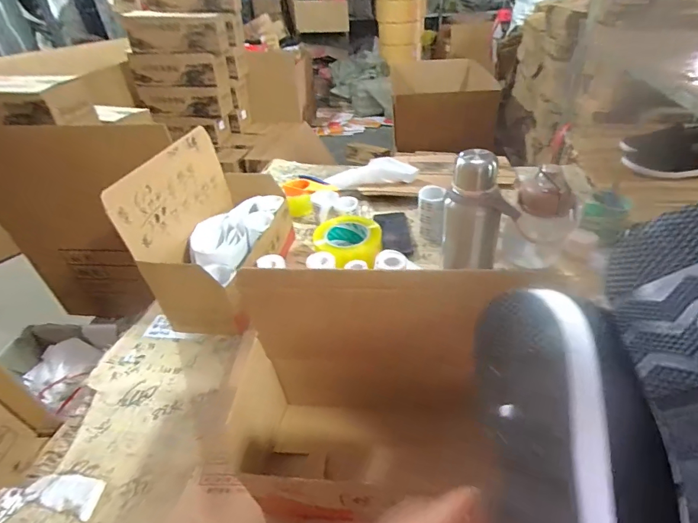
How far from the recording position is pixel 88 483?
51.3 cm

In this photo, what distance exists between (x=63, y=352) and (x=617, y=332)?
1263 mm

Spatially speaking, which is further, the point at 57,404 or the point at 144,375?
the point at 57,404

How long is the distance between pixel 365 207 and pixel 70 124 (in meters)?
0.75

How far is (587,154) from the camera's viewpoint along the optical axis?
1122 mm

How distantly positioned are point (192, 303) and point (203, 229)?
0.478 ft

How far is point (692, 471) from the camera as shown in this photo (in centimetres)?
14.2

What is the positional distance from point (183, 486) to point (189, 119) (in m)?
1.38

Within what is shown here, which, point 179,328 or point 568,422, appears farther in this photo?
point 179,328

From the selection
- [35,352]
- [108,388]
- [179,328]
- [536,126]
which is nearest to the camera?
[108,388]

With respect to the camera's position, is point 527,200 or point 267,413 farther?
point 527,200

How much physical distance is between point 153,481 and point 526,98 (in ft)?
8.95

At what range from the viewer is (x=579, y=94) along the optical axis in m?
1.67

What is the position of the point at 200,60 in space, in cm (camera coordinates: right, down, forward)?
(-54.6, -75.5, 151.1)

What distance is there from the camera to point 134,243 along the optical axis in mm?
611

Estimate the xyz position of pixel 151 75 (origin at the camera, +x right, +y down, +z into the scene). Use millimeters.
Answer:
(-769, -735, 1608)

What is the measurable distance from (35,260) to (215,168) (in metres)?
0.89

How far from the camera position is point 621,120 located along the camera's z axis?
1514 millimetres

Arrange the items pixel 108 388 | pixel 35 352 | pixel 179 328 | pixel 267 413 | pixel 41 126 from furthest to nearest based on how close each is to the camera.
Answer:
pixel 35 352, pixel 41 126, pixel 179 328, pixel 108 388, pixel 267 413

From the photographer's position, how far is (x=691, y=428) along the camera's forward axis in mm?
147

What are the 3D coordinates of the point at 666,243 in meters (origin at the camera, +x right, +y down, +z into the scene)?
(0.157, -0.009, 0.182)

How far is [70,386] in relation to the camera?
1.06 meters

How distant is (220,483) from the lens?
468 millimetres
